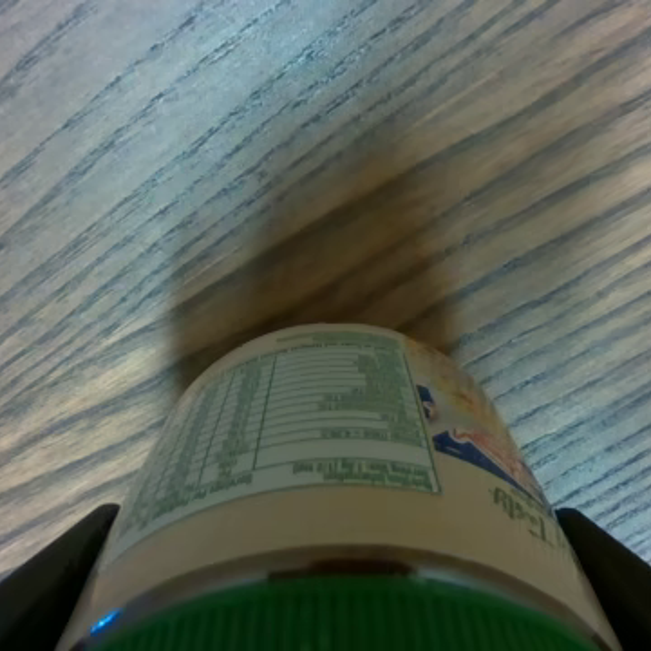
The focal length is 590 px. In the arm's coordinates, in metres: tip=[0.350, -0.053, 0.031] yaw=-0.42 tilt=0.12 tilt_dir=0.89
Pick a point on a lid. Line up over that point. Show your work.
Lid: at (340, 613)
Where the gripper would land: (348, 427)
Gap right in the image ≈ -0.001 m
Gap up in the image ≈ 0.020 m (measured in the arm's xy plane; from this camera angle, the point appears below the landing spot)
Image right, in the arm's axes = (cos(yaw), sin(yaw)) = (cos(-0.42), sin(-0.42)) = (0.913, -0.408)
Image up, in the arm's axes = (-sin(yaw), cos(yaw)) = (0.408, 0.913)
Move = gap right × image right + gap up × image up = -0.001 × (0.913, -0.408) + 0.020 × (0.408, 0.913) = (0.007, 0.019) m
New position = tip + move = (0.350, -0.053) + (0.007, 0.019) = (0.357, -0.034) m
Distance to move = √(0.007² + 0.019²) = 0.02025 m
Already lined up (within 0.02 m)? 0.02025 ≥ 0.02, so no
